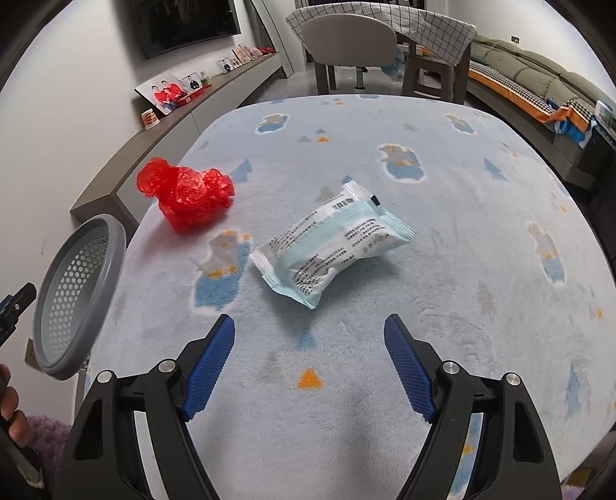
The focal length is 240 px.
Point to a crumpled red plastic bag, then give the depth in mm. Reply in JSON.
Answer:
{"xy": [186, 196], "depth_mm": 198}

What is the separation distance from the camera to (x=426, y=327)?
0.151 metres

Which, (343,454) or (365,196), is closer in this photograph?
(343,454)

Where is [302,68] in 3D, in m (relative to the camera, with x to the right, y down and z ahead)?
(-0.101, -2.700, 2.471)

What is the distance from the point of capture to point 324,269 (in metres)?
0.157

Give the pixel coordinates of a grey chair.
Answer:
(348, 42)

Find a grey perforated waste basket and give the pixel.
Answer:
(57, 362)

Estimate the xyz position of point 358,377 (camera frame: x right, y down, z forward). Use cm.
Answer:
(3.2, 7.5, 14.0)

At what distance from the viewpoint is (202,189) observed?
0.204 m

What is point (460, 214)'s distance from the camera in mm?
204

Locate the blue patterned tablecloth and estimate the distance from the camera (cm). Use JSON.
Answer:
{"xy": [423, 239], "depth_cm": 19.3}

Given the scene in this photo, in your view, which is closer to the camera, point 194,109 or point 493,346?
point 493,346

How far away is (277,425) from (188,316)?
0.368 feet

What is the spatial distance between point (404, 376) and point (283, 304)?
0.357 feet

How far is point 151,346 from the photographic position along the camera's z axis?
0.163 m

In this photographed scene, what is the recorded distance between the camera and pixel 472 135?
0.299 m

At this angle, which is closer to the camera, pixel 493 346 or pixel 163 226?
pixel 493 346

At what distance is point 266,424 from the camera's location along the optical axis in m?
0.127

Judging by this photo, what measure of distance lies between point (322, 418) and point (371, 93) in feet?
7.609

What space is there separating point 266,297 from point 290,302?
0.020m

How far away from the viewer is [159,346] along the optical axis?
16.3 cm

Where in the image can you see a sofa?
(539, 77)
